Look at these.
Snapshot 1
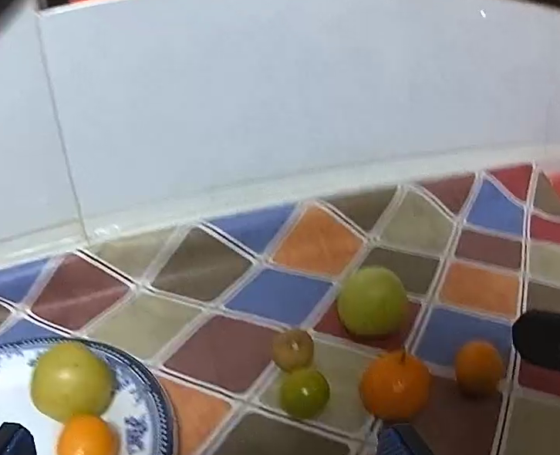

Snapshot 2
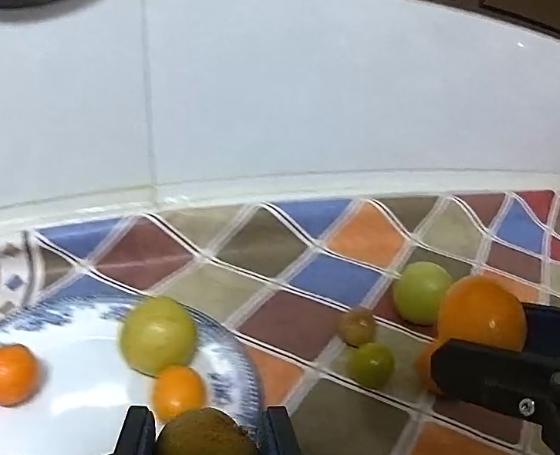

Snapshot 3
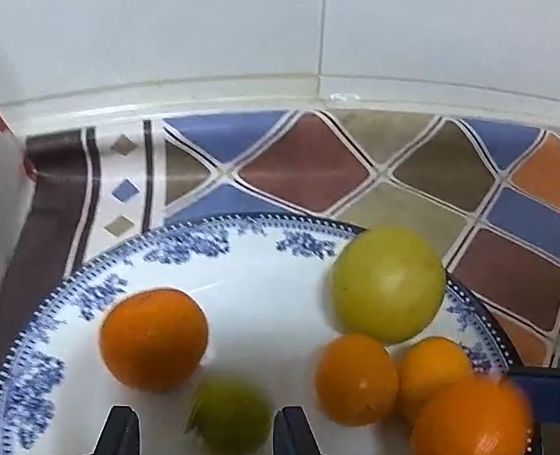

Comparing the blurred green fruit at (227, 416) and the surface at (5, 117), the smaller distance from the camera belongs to the blurred green fruit at (227, 416).
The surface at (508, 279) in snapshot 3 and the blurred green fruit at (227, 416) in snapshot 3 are 191 mm apart.
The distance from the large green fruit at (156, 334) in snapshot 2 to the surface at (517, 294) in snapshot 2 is 345 mm.
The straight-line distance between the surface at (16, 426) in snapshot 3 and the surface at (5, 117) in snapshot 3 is 219 mm.
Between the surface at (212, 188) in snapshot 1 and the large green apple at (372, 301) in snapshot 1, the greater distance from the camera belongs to the surface at (212, 188) in snapshot 1.
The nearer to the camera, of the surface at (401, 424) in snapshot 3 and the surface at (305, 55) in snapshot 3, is the surface at (401, 424) in snapshot 3.
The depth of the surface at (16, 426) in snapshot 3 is 144 mm.
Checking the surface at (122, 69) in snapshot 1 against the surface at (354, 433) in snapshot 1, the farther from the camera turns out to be the surface at (122, 69) in snapshot 1.
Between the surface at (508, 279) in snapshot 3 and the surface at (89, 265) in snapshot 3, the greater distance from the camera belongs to the surface at (508, 279) in snapshot 3.
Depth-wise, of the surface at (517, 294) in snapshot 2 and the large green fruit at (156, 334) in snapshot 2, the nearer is the large green fruit at (156, 334) in snapshot 2.
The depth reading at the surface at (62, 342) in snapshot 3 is 181 mm.
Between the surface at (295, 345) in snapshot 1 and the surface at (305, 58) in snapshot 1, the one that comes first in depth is the surface at (295, 345) in snapshot 1.
